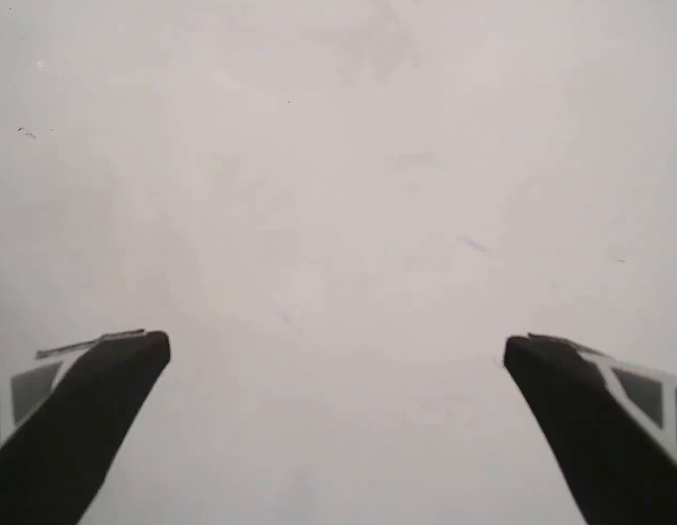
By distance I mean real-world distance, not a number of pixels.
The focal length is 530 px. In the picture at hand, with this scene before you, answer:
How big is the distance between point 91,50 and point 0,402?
183mm

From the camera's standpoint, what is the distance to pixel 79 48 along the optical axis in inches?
8.23

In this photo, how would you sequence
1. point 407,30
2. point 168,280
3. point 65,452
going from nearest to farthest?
point 65,452 → point 407,30 → point 168,280

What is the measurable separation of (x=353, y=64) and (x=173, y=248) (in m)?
0.109

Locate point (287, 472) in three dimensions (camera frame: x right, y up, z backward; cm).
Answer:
(-2.2, -9.4, -23.6)

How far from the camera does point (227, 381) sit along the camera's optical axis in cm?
23.1

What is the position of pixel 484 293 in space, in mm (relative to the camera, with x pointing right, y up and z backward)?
(61, -14, -220)

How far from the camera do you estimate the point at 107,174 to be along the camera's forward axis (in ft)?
0.714

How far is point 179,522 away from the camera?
0.243 m

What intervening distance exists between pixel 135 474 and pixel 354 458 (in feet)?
0.333

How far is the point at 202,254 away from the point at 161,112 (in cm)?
6.3

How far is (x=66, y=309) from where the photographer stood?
228mm

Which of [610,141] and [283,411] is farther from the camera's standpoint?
[283,411]

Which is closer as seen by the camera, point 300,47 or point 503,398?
point 300,47

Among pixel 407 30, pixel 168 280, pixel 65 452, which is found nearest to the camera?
pixel 65 452

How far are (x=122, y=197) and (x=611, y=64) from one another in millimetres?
214

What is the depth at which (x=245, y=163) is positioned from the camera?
8.46 inches

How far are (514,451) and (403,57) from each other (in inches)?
6.93

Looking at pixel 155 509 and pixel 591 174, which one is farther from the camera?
pixel 155 509

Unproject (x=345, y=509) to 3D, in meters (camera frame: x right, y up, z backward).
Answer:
(0.003, -0.112, -0.238)

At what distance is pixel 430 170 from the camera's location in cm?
21.2

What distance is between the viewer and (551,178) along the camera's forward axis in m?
0.211

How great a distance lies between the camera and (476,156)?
21.1cm
